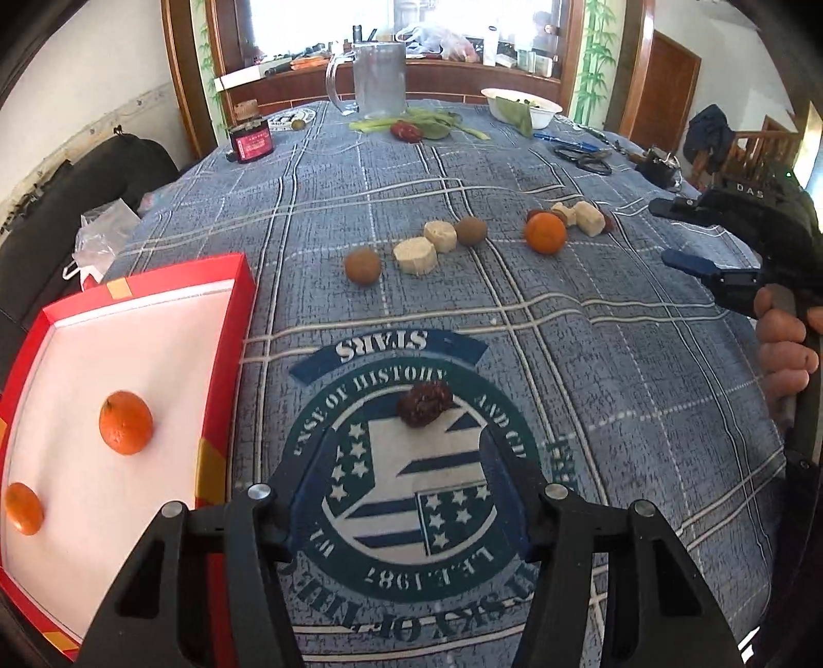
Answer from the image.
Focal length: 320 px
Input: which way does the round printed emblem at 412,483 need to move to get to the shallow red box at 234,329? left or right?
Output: left
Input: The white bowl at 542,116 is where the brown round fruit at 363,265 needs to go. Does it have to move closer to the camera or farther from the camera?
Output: farther
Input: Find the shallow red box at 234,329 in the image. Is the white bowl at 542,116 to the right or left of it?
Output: right
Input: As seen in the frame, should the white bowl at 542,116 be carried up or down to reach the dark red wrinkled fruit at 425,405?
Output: down
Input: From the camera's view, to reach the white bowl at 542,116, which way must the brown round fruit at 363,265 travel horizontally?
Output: right
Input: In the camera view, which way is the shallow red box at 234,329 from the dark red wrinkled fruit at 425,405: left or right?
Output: left
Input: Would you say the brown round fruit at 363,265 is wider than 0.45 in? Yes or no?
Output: yes
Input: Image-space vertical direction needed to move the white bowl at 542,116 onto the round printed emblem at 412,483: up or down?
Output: down
